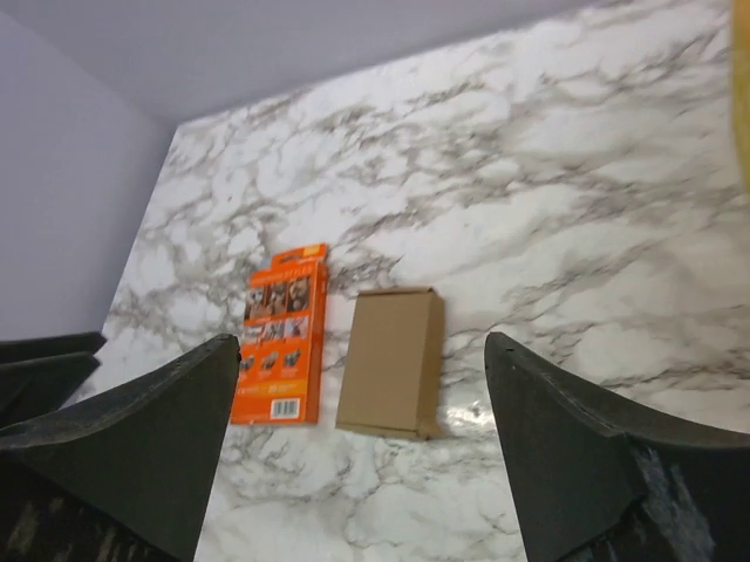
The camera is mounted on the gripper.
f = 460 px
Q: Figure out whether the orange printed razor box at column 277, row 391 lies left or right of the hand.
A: Left, I think.
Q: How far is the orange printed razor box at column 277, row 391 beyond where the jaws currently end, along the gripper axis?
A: Around 13.7 cm forward.
